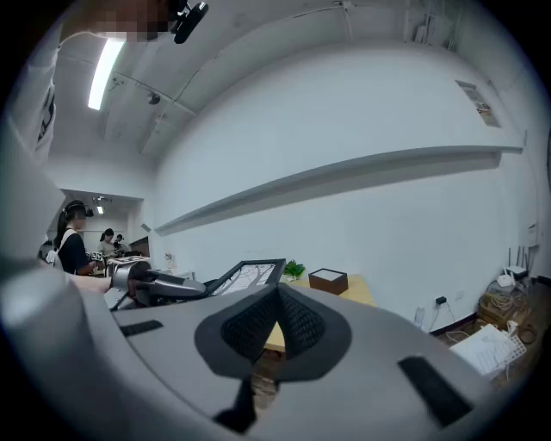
Depth-wise, the spot at (190, 169) or the spot at (389, 154): which comes first? Use a full sentence.
Of the spot at (389, 154) and the spot at (190, 169), the one nearer the lens is the spot at (389, 154).

Is the spot at (181, 141) at less than 100 centimeters from the camera? Answer yes or no.
no

From where this photo was taken, how far away is the spot at (237, 209) (cm)? Use a full sentence.
The range from the camera to the spot at (237, 209) is 129.7 centimeters.

the depth at the spot at (252, 186) (cm)? Use a full sentence.
Along the camera's viewing axis, the spot at (252, 186) is 102.1 centimeters out.

Depth of the spot at (328, 121) from the viewer (cm)? Use a full sentence.
The camera's distance to the spot at (328, 121) comes out to 78.3 centimeters.

